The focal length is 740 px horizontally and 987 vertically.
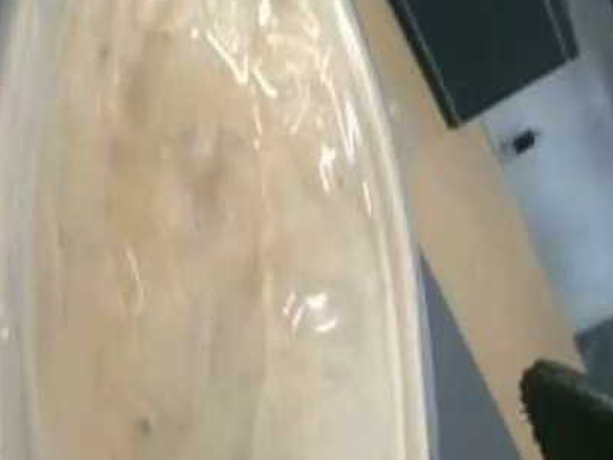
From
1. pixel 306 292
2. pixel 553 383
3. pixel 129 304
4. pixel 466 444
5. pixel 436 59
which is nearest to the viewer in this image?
pixel 553 383

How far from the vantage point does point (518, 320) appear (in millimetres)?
625

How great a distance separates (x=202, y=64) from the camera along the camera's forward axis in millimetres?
198

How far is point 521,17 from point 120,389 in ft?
1.50

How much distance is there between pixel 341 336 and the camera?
20.6 centimetres

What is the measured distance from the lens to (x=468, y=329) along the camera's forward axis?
0.50 metres

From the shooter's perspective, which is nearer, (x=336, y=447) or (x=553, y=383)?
(x=553, y=383)

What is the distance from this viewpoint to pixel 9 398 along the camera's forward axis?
0.09 m

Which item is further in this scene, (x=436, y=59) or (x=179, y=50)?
(x=436, y=59)

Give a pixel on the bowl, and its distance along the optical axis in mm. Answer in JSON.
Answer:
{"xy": [197, 372], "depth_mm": 180}

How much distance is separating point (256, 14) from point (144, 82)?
4.0 cm

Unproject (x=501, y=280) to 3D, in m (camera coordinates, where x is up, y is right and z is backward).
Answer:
(-0.033, 0.149, -0.616)

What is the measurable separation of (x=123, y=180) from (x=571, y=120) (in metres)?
2.82

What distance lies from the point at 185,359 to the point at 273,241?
41 millimetres

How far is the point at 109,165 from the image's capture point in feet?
0.56

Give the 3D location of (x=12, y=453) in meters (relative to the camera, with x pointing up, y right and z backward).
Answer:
(-0.021, -0.037, -0.087)

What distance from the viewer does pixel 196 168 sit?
7.66 inches

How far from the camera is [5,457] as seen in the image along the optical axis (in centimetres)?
8.6
